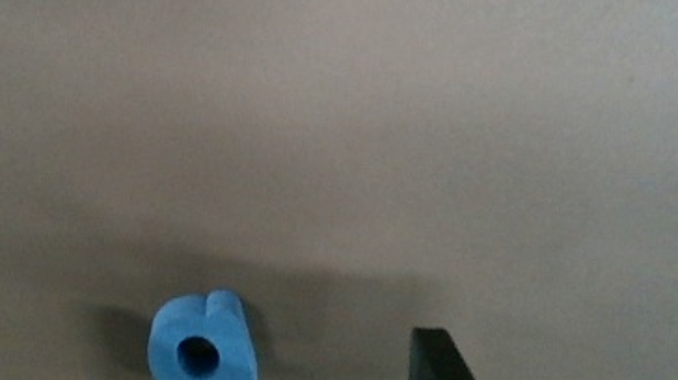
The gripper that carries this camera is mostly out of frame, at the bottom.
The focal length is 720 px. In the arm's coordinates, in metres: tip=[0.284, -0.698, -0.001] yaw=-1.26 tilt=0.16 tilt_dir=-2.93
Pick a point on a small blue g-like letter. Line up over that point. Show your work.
Small blue g-like letter: at (202, 362)
Where the gripper would land: (198, 362)
Gap right in the picture ≈ 0.000 m
Gap up in the picture ≈ -0.002 m
Picture right, in the arm's axes = (cos(yaw), sin(yaw)) = (cos(-1.26), sin(-1.26)) = (0.306, -0.952)
Picture up, in the arm's axes = (-sin(yaw), cos(yaw)) = (0.952, 0.306)
Move = gap right × picture right + gap up × picture up = 0.000 × (0.306, -0.952) + (-0.002) × (0.952, 0.306) = (-0.002, -0.001) m
New position = tip + move = (0.284, -0.698) + (-0.002, -0.001) = (0.282, -0.699) m
Distance to move = √((-0.002)² + (-0.001)²) = 0.002 m
Already lined up (within 0.02 m)? 0.002 < 0.02, so yes
